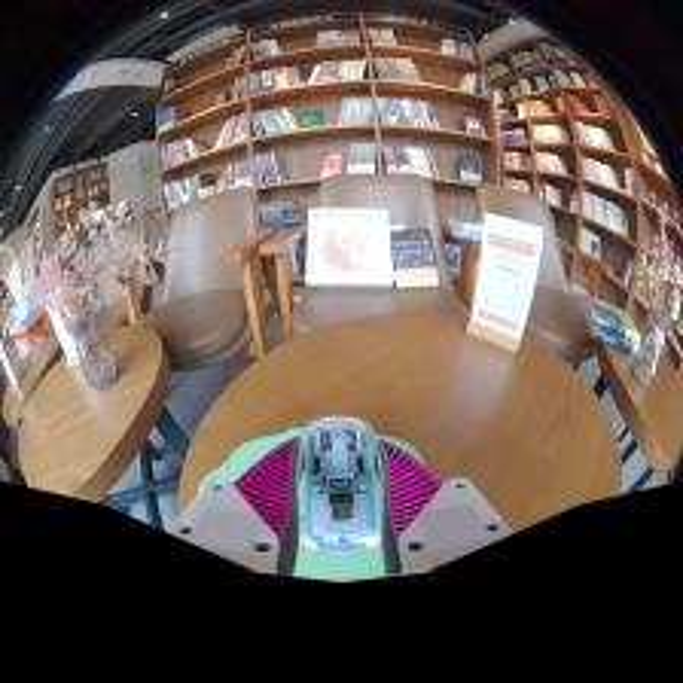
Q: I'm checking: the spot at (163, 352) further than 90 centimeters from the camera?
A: no
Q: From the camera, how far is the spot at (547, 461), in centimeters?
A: 21.9
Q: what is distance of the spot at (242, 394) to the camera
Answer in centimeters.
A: 35.9
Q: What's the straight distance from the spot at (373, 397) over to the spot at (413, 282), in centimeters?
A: 63.5
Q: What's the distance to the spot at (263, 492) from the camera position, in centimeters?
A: 9.5
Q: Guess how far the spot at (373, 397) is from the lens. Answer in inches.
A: 13.6
